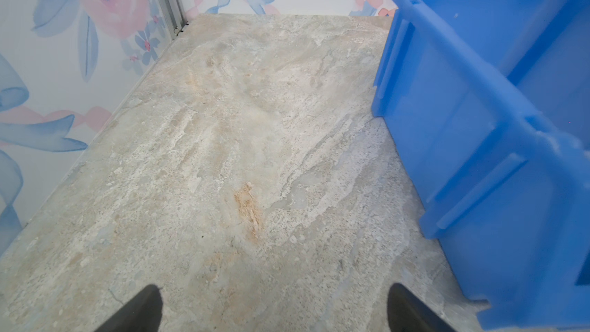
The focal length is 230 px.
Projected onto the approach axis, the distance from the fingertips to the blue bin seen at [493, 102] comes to 5.8 cm.
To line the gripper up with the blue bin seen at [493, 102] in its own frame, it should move 11.3 cm right and 5.8 cm up.
